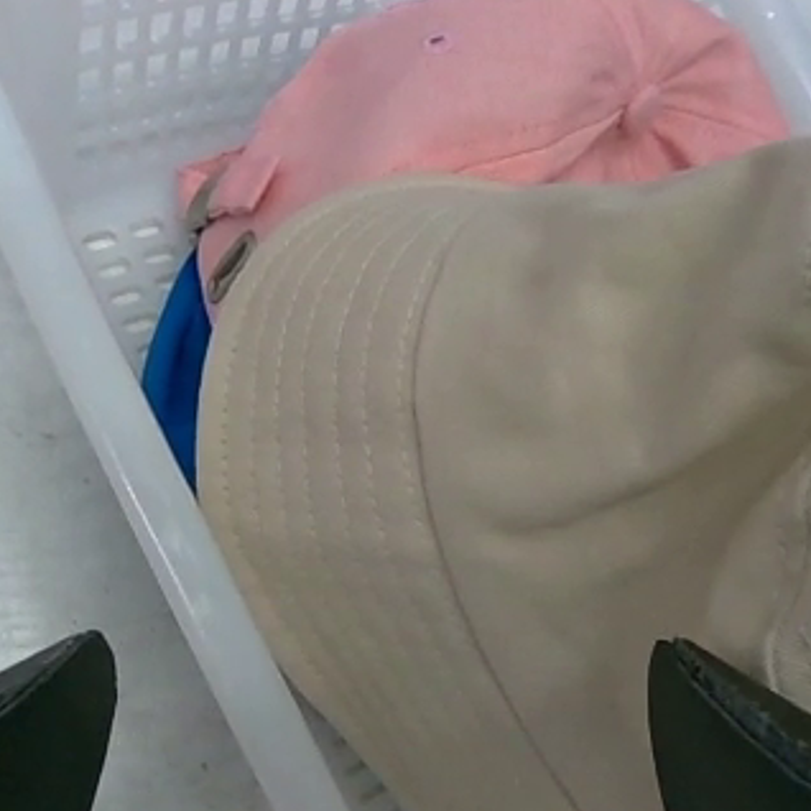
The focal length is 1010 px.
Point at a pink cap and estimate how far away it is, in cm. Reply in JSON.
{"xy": [557, 70], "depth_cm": 25.6}
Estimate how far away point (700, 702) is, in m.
0.123
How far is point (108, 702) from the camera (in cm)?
14.8
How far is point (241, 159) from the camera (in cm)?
27.9
